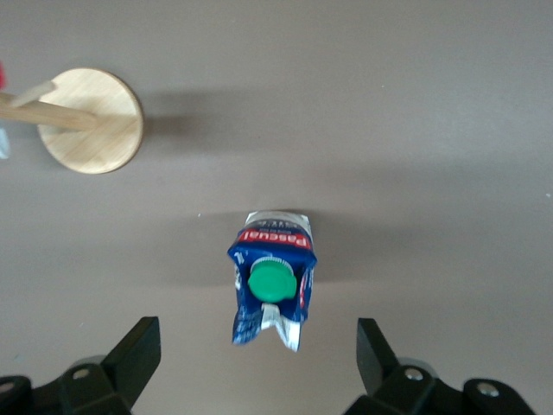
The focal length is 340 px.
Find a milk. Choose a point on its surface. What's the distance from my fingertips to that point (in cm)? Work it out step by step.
Where the fingertips would meet: pixel (258, 337), depth ≈ 16.4 cm
Milk: pixel (272, 277), depth ≈ 24.2 cm
Ahead = object depth - fingertip depth = 24.2 - 16.4 = 7.8 cm
Right of the fingertips ≈ 0.6 cm
Down from the fingertips ≈ -1.5 cm
Straight-line distance = sqrt(ahead^2 + right^2 + down^2) = sqrt(7.8^2 + 0.6^2 + (-1.5)^2) = 8.0 cm
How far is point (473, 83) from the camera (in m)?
0.402
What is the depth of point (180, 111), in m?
0.408
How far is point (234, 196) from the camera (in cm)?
42.6
